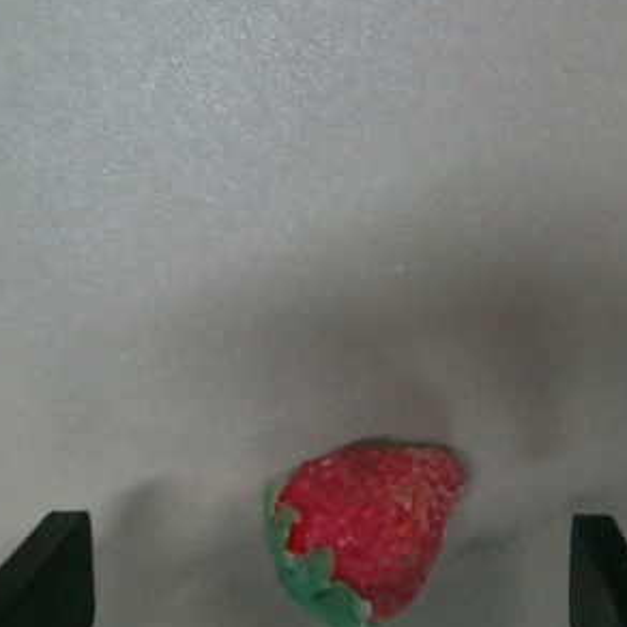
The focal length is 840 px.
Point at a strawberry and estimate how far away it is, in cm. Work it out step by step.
Position in the image: (357, 520)
Endpoints: (269, 536), (441, 536)
Apparent span = 441 - 269 = 172 px
Real span ≈ 3.0 cm
Depth = focal length × real span / apparent span = 840 × 3.0 / 172 = 14.7 cm
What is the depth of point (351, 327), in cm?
15.9
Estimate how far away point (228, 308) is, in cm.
15.9
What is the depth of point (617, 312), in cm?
15.8
